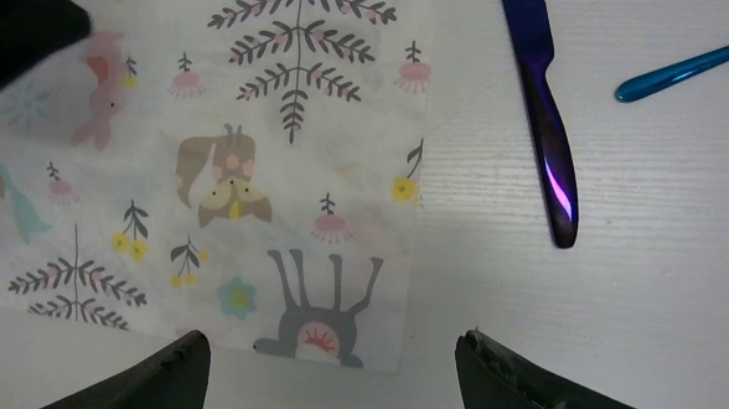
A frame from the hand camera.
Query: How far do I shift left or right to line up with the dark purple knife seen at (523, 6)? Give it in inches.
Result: Right by 4.0 inches
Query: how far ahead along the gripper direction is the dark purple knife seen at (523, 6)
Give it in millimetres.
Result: Approx. 187 millimetres
